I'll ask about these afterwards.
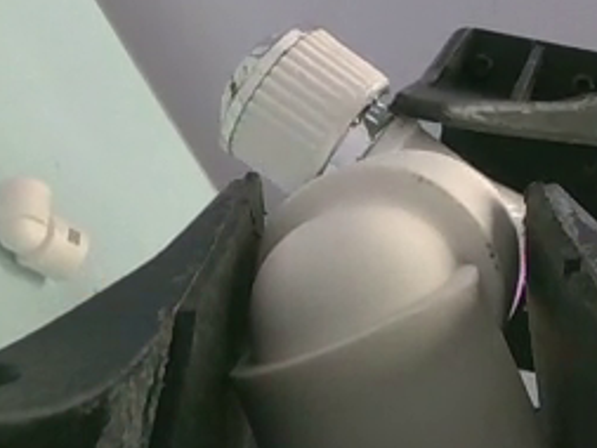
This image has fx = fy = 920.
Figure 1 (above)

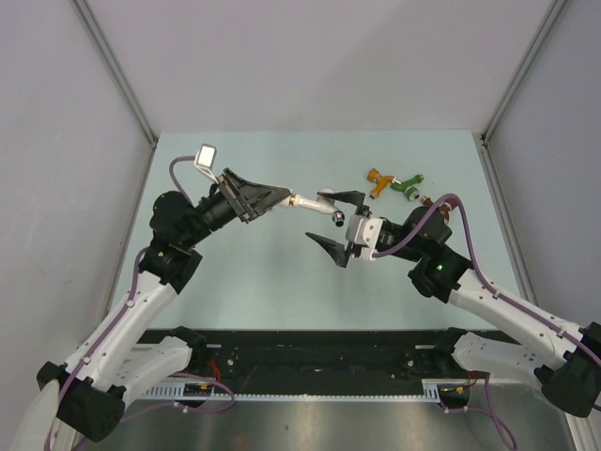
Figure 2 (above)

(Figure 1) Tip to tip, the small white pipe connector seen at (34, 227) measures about 7.2 centimeters.
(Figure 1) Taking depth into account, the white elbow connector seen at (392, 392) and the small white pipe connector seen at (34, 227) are 52.1 centimeters apart.
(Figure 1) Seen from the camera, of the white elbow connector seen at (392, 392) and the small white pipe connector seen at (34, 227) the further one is the small white pipe connector.
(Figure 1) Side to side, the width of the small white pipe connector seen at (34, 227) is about 3.6 centimeters.
